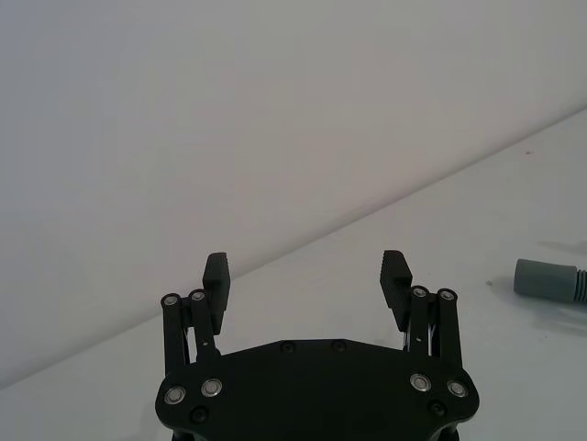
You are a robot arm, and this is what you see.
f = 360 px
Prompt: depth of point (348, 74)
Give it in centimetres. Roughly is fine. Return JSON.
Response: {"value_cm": 36}

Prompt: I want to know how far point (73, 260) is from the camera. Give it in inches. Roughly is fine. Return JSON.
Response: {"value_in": 12}

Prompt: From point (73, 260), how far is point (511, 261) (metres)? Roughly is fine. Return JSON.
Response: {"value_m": 0.37}

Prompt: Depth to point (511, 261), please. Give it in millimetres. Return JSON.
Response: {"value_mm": 315}

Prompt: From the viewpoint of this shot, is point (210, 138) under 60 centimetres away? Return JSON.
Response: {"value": true}

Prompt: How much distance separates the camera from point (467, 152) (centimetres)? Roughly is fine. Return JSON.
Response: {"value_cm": 52}

